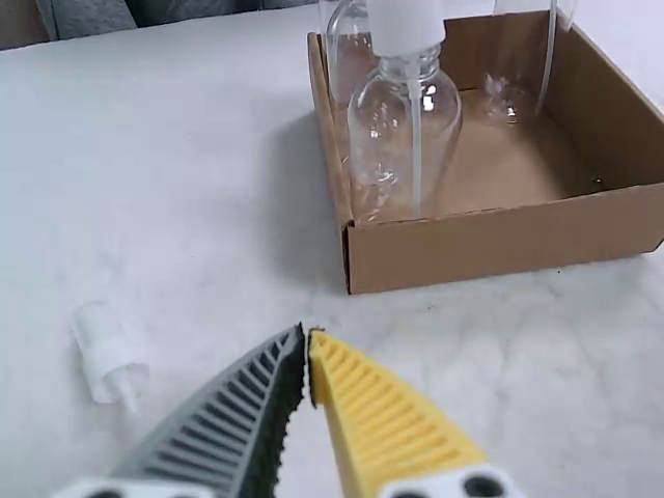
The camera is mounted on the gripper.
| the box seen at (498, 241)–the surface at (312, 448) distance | 4.5 inches |
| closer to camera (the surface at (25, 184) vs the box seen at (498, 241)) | the box seen at (498, 241) |
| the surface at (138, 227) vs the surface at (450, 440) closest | the surface at (450, 440) |
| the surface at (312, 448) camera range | 7.0 inches |
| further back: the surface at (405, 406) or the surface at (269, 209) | the surface at (269, 209) |
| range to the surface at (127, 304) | 8.6 inches |
